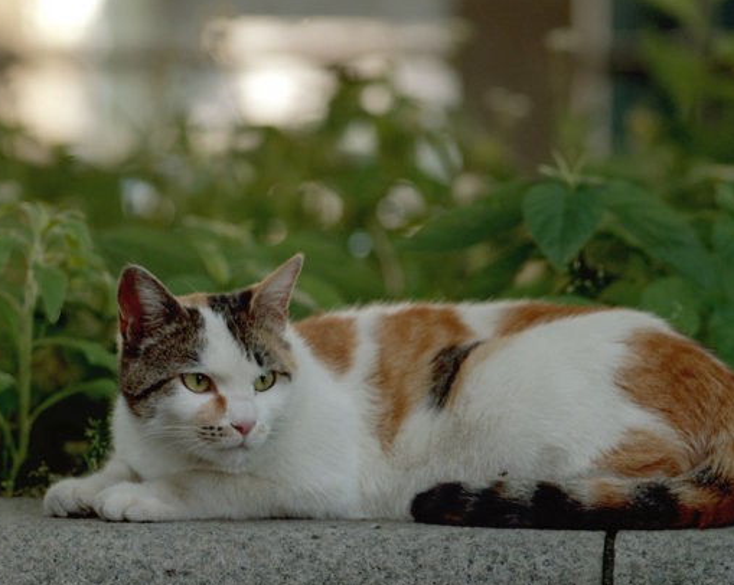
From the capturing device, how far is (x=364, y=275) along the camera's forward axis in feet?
9.81

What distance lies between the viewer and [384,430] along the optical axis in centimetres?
233

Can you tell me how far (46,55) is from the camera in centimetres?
730

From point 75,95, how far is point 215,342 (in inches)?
233

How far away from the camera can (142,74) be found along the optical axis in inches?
299

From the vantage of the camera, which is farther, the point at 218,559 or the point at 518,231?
the point at 518,231

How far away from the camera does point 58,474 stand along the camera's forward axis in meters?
2.67

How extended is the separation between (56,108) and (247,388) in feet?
19.7

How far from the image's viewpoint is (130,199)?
159 inches

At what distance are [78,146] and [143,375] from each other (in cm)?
306

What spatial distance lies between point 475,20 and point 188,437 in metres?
4.66

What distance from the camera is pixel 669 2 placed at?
4163 millimetres

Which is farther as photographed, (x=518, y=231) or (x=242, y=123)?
(x=242, y=123)

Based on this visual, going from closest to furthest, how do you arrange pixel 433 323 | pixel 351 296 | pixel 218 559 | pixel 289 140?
pixel 218 559 < pixel 433 323 < pixel 351 296 < pixel 289 140

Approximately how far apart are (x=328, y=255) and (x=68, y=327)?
0.62 metres

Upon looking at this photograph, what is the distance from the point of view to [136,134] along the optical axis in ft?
15.4

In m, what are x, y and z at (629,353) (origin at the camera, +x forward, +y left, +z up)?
(2.20, -0.44, -0.10)

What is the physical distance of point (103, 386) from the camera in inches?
99.0

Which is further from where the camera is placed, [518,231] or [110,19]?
[110,19]

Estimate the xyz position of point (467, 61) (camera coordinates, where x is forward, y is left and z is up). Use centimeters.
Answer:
(636, -50, 115)

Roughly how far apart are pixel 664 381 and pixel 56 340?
1.12 m

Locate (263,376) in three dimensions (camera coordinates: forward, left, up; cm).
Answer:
(219, 18, -14)

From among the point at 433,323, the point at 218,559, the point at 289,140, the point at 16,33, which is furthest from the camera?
the point at 16,33
